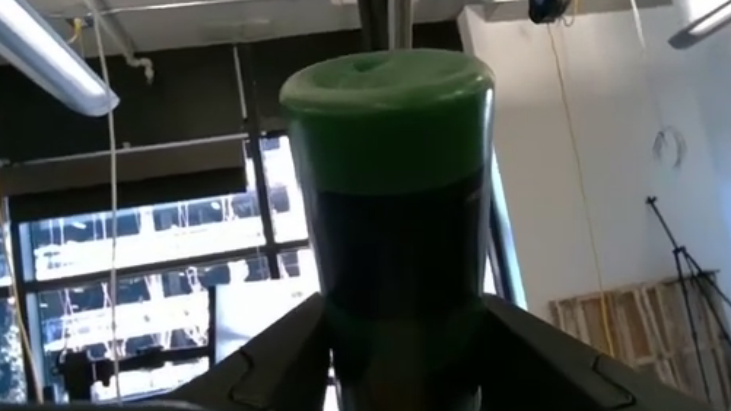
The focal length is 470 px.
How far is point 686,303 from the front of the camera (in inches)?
117.30

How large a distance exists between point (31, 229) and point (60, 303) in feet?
1.689

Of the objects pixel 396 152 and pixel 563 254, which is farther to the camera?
pixel 563 254

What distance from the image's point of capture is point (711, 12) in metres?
2.523

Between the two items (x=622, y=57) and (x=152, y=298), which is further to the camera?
(x=622, y=57)

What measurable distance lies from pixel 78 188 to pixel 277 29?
172.1 cm

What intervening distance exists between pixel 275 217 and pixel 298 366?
3.207m

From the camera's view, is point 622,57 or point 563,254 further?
point 622,57

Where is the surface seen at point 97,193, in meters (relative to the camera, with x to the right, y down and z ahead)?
(-1.749, -0.080, 3.039)

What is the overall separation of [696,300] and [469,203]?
143.15 inches

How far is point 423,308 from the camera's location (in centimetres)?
8.3

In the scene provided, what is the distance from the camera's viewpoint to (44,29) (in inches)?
61.96

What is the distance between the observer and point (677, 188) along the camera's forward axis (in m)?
3.132

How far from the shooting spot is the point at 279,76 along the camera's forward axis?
3.346 meters

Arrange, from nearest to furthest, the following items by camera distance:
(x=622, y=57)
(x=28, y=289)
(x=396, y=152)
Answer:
(x=396, y=152), (x=28, y=289), (x=622, y=57)

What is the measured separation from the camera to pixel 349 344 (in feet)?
0.296

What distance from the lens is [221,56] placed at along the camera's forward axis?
330.9 centimetres

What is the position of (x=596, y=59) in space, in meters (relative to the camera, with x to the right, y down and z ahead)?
(1.544, -0.979, 3.228)

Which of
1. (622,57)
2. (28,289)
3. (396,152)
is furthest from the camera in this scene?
(622,57)

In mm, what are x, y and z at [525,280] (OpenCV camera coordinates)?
(985, 464, 2893)

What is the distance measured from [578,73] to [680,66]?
68.2 centimetres

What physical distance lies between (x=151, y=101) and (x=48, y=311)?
4.922 feet

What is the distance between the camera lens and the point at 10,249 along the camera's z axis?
9.491ft
